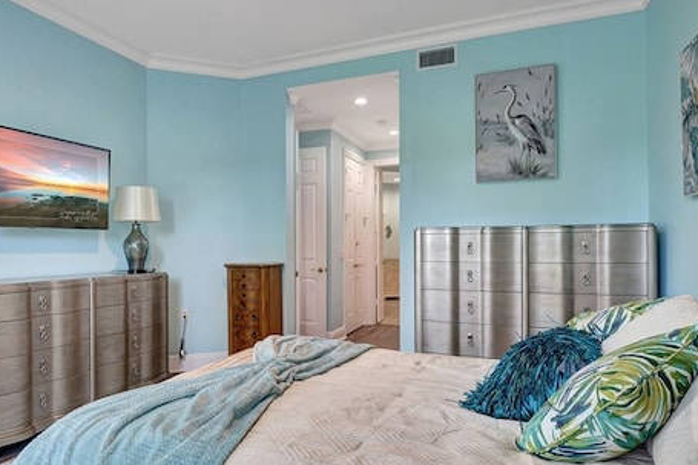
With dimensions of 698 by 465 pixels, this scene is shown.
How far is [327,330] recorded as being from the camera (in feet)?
18.7

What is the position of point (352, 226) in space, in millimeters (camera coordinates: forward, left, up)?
(6493, -17, 73)

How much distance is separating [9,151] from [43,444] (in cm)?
237

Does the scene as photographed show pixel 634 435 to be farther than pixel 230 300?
No

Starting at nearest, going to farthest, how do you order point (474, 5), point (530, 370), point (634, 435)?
point (634, 435), point (530, 370), point (474, 5)

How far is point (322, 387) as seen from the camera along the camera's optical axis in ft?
5.60

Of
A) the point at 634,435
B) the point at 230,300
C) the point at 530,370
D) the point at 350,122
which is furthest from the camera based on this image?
the point at 350,122

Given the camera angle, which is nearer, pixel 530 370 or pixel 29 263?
pixel 530 370

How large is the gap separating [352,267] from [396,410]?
4992mm

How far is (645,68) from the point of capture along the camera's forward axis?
3569 millimetres

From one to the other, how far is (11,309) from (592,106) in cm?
395

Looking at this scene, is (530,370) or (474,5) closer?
(530,370)

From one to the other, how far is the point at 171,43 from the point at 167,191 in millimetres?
1236

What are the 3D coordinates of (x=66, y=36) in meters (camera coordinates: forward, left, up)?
(3.40, 2.07, 1.43)

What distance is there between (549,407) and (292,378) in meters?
0.88

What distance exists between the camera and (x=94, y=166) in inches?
137

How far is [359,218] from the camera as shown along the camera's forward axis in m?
6.79

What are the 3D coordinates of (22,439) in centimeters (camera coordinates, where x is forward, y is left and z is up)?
(251, 184, -117)

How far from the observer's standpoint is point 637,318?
5.33ft

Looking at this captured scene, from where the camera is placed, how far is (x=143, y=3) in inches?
130

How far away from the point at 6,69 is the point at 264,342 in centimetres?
255

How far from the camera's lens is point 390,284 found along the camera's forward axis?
9864mm

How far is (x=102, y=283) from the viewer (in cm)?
306
